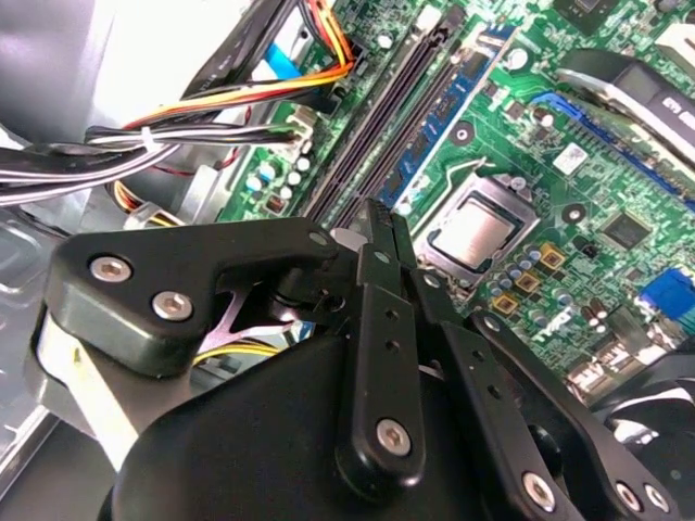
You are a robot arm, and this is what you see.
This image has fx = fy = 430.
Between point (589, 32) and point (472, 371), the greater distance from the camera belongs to point (589, 32).
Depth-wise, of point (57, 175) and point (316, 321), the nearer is point (316, 321).
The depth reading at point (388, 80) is 0.18m.
